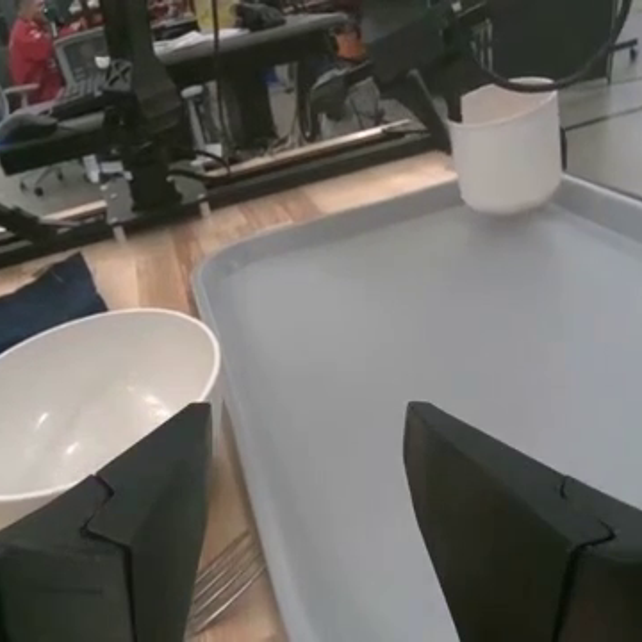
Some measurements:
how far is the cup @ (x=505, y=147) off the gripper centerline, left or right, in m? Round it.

0.19 m right.

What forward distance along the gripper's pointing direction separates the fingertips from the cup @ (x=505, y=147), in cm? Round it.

39 cm.

